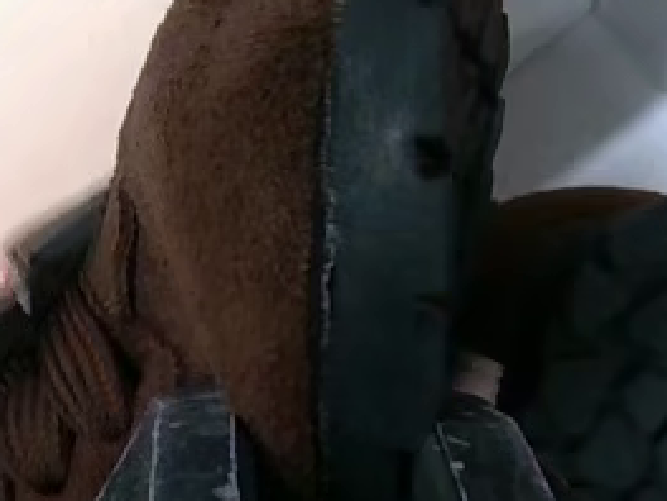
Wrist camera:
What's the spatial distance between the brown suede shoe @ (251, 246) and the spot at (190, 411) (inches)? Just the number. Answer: 0.6
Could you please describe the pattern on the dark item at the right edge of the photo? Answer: It has a pattern of rounded, cobblestone-like patches separated by darker lines.
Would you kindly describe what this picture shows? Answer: A close-up shows what looks like a brown suede shoe with a dark sole turned on its side, with two dark, scuffed gripper fingers at the bottom and another dark, patterned item at the right.
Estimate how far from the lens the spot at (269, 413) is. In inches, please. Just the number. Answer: 3.3
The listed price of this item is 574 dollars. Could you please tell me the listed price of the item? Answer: 574 dollars
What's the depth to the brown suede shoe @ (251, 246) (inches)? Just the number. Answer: 3.4
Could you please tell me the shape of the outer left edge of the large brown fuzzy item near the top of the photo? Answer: Smoothly curved
